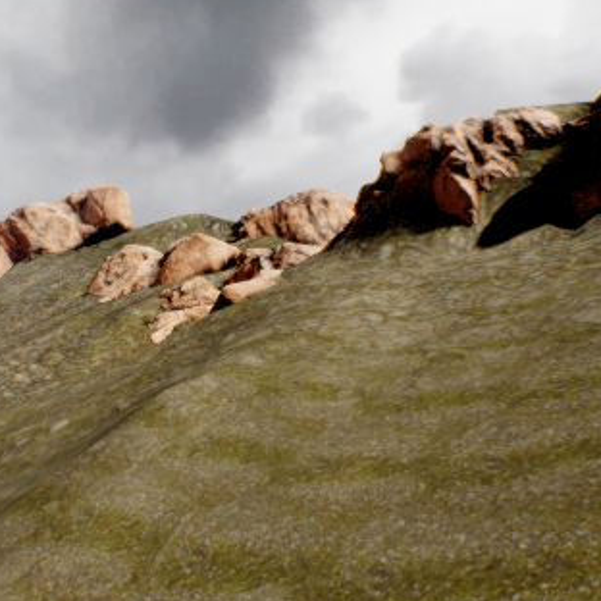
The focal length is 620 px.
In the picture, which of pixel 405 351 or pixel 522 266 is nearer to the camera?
pixel 405 351

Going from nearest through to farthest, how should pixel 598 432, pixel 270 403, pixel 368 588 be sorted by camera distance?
pixel 368 588 < pixel 598 432 < pixel 270 403

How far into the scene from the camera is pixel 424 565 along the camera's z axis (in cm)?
684

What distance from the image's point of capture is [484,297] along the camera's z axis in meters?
20.3

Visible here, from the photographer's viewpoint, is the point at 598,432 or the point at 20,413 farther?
the point at 20,413

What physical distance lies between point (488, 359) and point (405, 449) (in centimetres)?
470

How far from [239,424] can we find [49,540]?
189 inches

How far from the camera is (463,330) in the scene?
17.8 m

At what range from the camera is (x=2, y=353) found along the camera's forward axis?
53470 millimetres

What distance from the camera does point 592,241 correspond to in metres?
22.6

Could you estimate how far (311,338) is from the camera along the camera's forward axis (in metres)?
18.9

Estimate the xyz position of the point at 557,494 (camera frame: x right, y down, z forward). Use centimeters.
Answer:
(278, 216, 748)

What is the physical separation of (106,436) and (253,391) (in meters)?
3.73

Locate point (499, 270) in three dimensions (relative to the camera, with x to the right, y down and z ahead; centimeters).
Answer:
(673, -104, 2293)

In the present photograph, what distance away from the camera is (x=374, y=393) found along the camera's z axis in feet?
47.4

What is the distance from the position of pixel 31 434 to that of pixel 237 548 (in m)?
17.8

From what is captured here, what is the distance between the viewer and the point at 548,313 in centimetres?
1668

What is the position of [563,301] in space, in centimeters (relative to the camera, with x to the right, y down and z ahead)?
(657, 2, 1717)

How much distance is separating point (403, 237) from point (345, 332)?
1222 centimetres

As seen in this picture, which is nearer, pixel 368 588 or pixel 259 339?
pixel 368 588

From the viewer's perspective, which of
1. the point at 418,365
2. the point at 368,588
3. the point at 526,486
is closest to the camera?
the point at 368,588

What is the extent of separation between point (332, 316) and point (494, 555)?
14.4m

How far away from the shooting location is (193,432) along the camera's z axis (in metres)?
13.5
